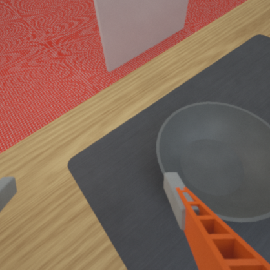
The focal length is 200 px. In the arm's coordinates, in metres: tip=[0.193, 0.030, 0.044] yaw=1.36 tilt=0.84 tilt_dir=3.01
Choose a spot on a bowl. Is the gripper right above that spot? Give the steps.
Bowl: pixel (228, 160)
Where the gripper would land if lowered vertically: (110, 212)
Offset right in the picture ~ 0.138 m
Offset up in the picture ~ 0.050 m
Picture right, in the arm's axes = (cos(yaw), sin(yaw)) = (cos(1.36), sin(1.36)) = (0.209, 0.978)
Picture up, in the arm's axes = (-sin(yaw), cos(yaw)) = (-0.978, 0.209)
Move = offset right * picture right + offset up * picture up = 0.138 * (0.209, 0.978) + 0.050 * (-0.978, 0.209) = (-0.020, 0.145) m
New position = tip + move = (0.193, 0.030) + (-0.020, 0.145) = (0.173, 0.175) m
Distance to move = sqrt((-0.020)**2 + 0.145**2) = 0.146 m
Lined up (within 0.02 m)? 0.146 >= 0.02, so no
